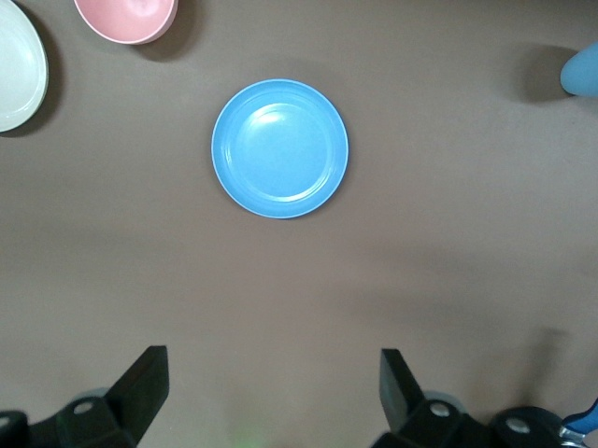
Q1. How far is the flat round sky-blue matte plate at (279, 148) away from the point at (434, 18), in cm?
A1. About 28.1 cm apart.

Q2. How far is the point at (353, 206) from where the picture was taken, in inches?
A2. Maybe 22.0 in.

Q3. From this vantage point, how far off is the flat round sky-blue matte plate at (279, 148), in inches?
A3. Roughly 21.2 in.

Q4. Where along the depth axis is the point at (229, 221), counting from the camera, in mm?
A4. Looks like 573 mm.

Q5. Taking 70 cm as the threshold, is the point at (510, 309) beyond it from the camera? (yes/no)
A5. no

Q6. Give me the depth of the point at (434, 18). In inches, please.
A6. I'd say 19.6 in.

